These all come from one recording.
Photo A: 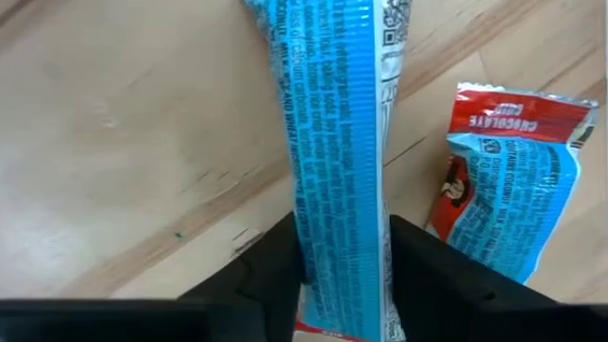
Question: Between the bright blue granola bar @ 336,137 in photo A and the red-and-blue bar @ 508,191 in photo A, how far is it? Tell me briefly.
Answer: Straight line: 46 mm.

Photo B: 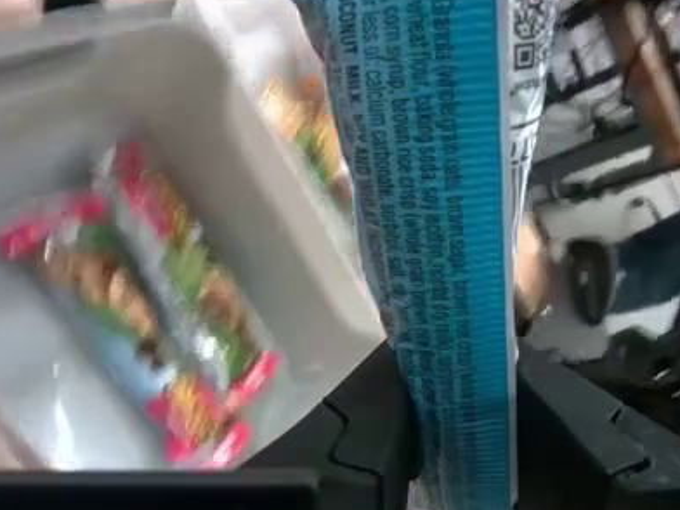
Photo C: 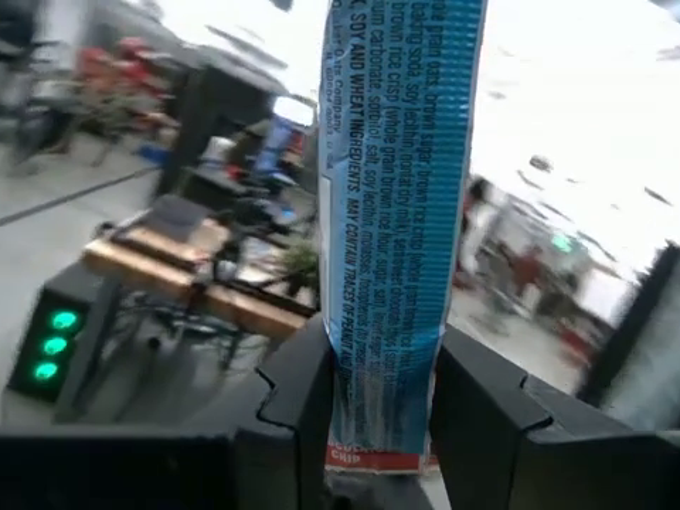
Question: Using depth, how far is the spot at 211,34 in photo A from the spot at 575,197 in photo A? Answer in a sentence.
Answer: My estimate is 140 mm.

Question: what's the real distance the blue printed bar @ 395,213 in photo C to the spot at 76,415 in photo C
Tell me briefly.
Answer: About 2056 mm, straight-line.

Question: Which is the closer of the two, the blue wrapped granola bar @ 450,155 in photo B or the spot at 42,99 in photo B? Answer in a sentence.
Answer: The nearer one is the blue wrapped granola bar @ 450,155 in photo B.

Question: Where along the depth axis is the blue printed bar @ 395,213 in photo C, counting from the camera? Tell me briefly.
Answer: Approximately 74 mm.

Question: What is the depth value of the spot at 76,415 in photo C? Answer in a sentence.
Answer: It's 1744 mm away.

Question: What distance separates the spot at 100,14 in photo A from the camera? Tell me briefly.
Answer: Somewhere near 73 mm.

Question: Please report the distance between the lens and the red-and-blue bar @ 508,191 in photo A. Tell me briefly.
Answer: 81 mm or so.

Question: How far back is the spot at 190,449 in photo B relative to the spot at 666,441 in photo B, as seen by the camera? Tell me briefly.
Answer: Close to 184 mm.

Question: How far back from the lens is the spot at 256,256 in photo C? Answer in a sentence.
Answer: The depth is 1892 mm.

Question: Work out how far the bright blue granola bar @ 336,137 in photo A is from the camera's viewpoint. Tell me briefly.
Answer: Approximately 69 mm.

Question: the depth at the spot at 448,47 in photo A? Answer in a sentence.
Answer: The depth is 91 mm.

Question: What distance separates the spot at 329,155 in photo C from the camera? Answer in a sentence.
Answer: The camera is 72 mm from the spot at 329,155 in photo C.

